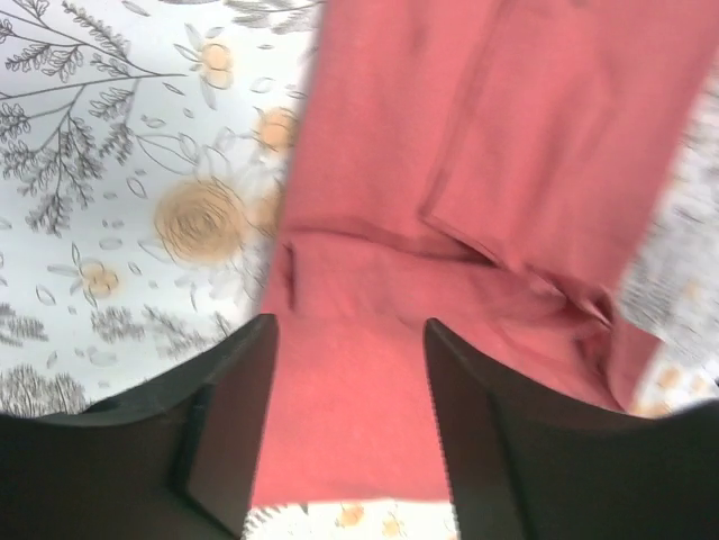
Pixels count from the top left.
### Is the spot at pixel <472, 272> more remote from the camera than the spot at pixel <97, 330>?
yes

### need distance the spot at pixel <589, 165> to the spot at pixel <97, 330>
28.6 centimetres

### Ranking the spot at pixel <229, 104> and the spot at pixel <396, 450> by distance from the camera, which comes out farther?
the spot at pixel <396, 450>

